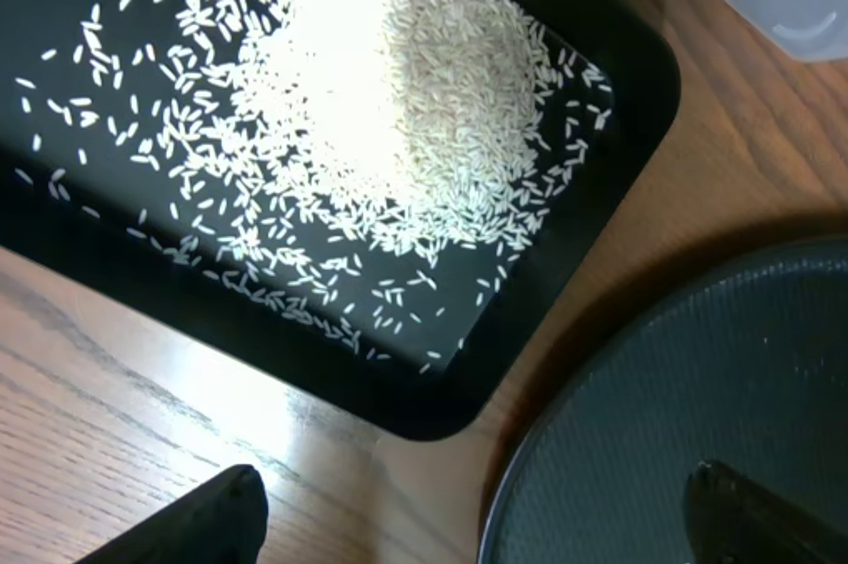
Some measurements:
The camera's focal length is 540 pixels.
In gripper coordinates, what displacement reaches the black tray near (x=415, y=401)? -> 28 millimeters left, then 80 millimeters down, then 133 millimeters forward.
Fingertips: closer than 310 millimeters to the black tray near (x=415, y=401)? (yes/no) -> Yes.
